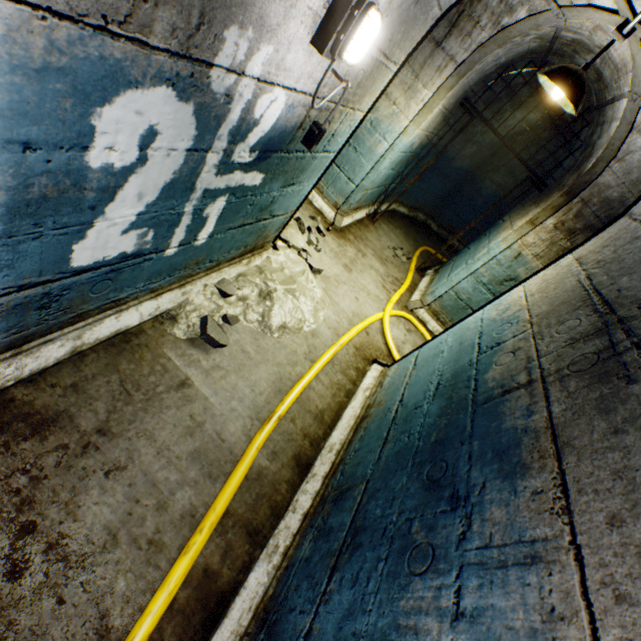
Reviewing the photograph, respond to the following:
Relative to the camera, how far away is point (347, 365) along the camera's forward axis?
3178mm

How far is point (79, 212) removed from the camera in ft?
3.80

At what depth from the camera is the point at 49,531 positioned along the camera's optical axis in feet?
4.51

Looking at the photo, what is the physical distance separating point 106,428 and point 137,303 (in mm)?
751

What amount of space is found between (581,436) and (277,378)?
6.39 feet

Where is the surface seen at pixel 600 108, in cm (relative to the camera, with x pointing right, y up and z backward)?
(304, 230, -348)

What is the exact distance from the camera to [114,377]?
1859 millimetres

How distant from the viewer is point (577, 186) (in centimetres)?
343

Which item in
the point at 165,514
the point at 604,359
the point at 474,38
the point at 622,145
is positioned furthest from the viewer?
the point at 474,38

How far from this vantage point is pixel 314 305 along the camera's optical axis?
3.28m

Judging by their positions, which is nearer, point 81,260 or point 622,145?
point 81,260

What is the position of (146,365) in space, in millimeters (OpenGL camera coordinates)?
(-1088, -279, -2006)

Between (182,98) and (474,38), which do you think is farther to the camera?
(474,38)

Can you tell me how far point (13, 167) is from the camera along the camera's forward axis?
87 cm

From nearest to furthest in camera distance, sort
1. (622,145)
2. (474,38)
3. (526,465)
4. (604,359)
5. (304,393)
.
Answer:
(526,465) → (604,359) → (304,393) → (622,145) → (474,38)

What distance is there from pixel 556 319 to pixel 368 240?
3.86 m

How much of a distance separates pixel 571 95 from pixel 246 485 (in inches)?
143

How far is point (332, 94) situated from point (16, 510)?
234cm

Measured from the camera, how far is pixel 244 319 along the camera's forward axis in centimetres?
269

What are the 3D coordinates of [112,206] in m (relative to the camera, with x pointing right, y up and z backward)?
(-0.81, 0.44, -1.25)

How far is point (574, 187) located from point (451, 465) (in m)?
3.66

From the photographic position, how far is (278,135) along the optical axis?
1728 millimetres

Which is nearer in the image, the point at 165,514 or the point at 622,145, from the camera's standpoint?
the point at 165,514
